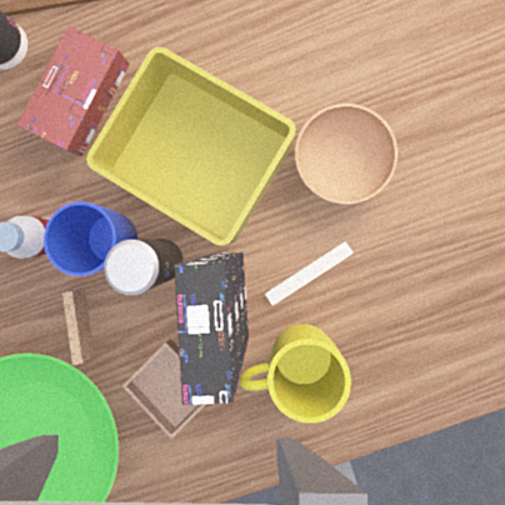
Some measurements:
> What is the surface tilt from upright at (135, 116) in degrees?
1 degree
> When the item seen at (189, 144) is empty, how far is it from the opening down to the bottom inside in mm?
71 mm
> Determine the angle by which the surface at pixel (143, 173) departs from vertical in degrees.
90 degrees
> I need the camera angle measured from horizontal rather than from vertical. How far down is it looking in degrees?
87 degrees
